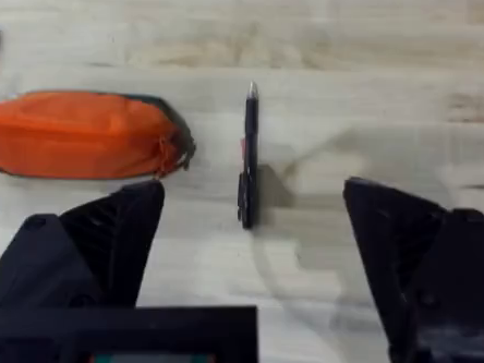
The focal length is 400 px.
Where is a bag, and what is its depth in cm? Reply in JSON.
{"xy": [61, 134], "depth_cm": 32.9}
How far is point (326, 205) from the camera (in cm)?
38.8
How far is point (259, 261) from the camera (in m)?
0.397
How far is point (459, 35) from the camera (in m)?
0.371
